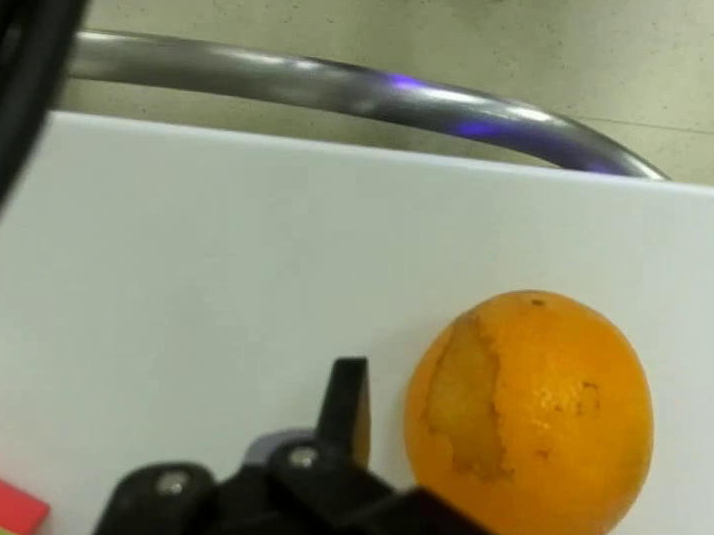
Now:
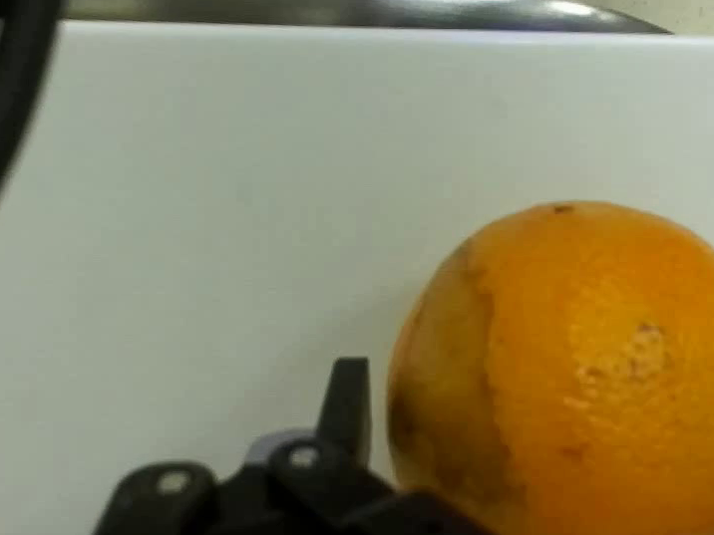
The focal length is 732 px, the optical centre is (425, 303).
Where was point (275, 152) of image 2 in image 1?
[315, 228]
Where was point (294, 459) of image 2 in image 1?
on the gripper
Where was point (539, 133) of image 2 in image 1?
[495, 228]
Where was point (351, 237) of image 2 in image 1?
[362, 288]
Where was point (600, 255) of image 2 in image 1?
[521, 331]
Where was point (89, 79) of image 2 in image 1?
[190, 169]
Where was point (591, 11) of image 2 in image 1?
[544, 116]
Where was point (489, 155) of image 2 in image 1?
[460, 240]
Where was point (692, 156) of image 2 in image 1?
[596, 250]
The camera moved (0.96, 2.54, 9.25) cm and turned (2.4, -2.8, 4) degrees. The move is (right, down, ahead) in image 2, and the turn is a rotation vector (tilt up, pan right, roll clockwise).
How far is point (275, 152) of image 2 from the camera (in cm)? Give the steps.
Match in image 1: (315, 228)
Lens distortion: small
Corrected for the turn = (315, 228) rotated by (-2.4, 2.8, -4) degrees = (348, 266)
Parallax in y = 266 − 152 = 114 px
Pixels from centre = 266 − 303 = -37 px
Depth = (focal length × move down − pixels from centre × move ahead) / parallax = (732 × 2.54 − (-37) × 9.25) / 114 = (1859.28 − (-342.25)) / 114 = 2201.53 / 114 = 19.3 cm
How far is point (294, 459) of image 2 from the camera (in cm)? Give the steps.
Match in image 1: it moves with the camera, so can't triangulate
Estimated depth ≈ 11.4 cm
